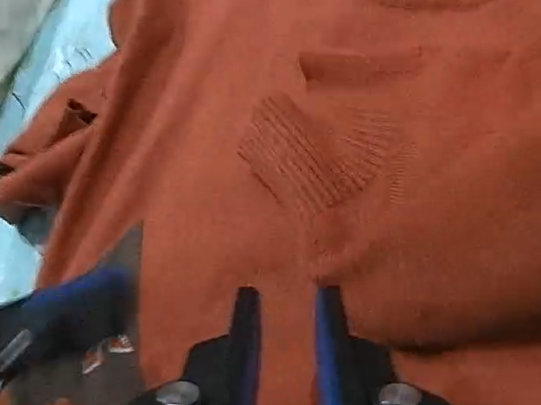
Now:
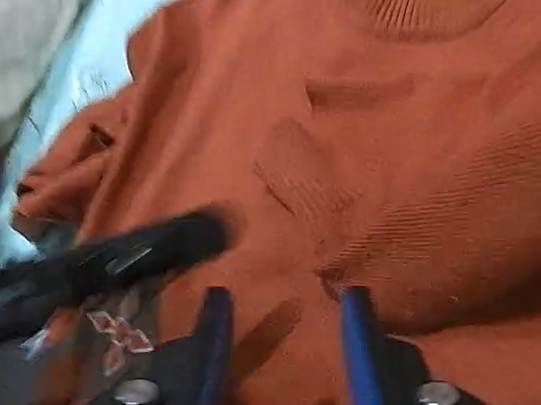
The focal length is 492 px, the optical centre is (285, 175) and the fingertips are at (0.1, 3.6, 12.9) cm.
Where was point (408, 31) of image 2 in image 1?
out of view
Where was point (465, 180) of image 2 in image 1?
[484, 182]
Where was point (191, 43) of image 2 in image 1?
[176, 9]
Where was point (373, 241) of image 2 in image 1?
[376, 243]
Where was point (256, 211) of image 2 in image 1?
[245, 198]
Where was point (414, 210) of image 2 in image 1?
[426, 211]
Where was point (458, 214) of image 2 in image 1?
[476, 219]
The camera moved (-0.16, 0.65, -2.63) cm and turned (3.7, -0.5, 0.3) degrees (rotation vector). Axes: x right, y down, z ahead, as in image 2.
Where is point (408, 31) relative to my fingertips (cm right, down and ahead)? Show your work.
In image 1: out of view, so can't triangulate
Depth ≈ 23.0 cm
Right of the camera ≈ 6.1 cm
Down from the camera ≈ -7.1 cm
From the fingertips = (right, down, depth) - fingertips = (6.1, -7.1, 23.0) - (0.1, 3.6, 12.9) = (6.0, -10.7, 10.1) cm
Between the fingers? no
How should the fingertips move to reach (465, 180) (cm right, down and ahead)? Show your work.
In image 1: (484, 182)
Lens distortion: significant, but it mostly cancels in the depth
Corrected for the turn = (484, 182) rotated by (-3.7, 0.5, -0.3) degrees = (490, 213)
Parallax in y = 213 - 180 = 33 px
Pixels from centre = 213 - 175 = 38 px
Depth = (focal length · move down - pixels from centre · move ahead) / parallax = (492 · 0.65 - 38 · (-2.63)) / 33 = (319.8 - (-99.94)) / 33 = 419.74 / 33 = 12.7 cm
Right of the camera ≈ 4.9 cm
Down from the camera ≈ 0.2 cm
From the fingertips = (right, down, depth) - fingertips = (4.9, 0.2, 12.7) - (0.1, 3.6, 12.9) = (4.8, -3.4, -0.2) cm
Between the fingers? no
